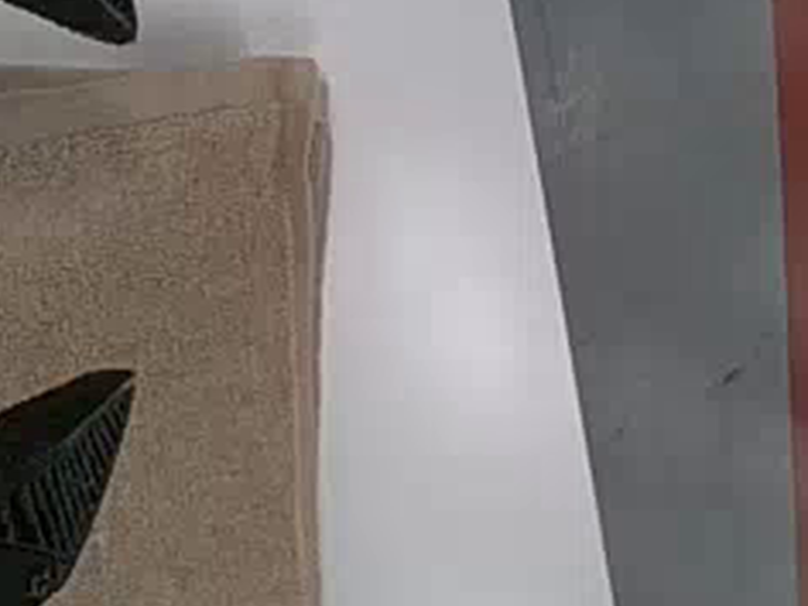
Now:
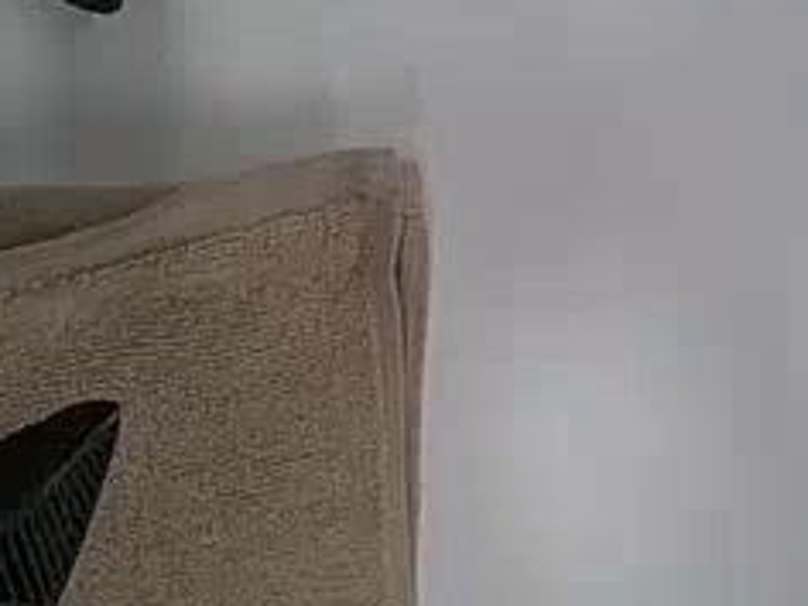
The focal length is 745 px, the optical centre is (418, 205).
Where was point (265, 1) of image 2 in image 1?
out of view
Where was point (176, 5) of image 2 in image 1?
out of view
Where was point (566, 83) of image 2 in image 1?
out of view
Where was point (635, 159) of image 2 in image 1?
out of view
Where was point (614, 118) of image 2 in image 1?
out of view
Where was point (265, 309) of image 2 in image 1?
moved
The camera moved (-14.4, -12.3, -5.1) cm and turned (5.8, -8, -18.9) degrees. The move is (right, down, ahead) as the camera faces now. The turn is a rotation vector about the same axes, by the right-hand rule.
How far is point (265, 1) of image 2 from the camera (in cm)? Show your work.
Match in image 1: out of view, so can't triangulate
Estimated depth ≈ 19.8 cm
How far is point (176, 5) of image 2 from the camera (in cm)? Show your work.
Match in image 1: out of view, so can't triangulate
Estimated depth ≈ 19.0 cm
